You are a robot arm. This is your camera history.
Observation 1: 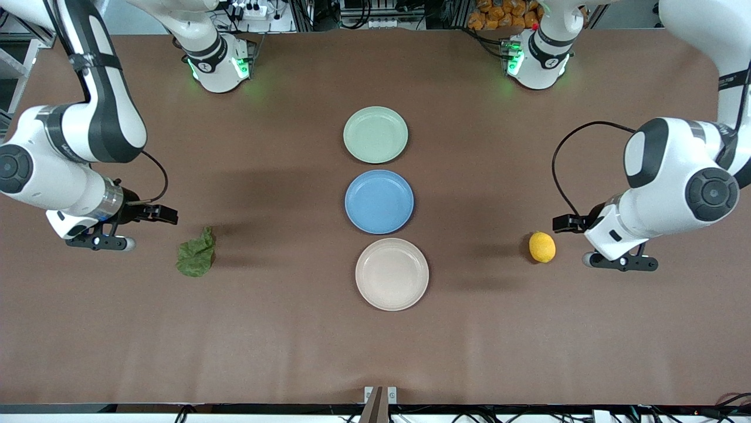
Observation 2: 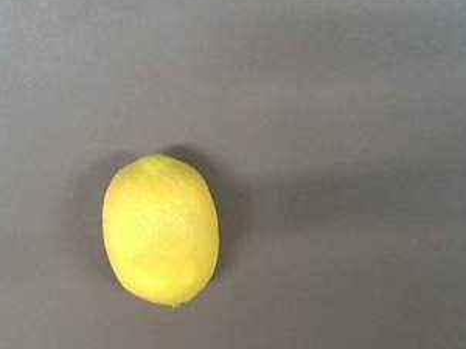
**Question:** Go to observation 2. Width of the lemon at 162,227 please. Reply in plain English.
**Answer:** It's about 63mm across.

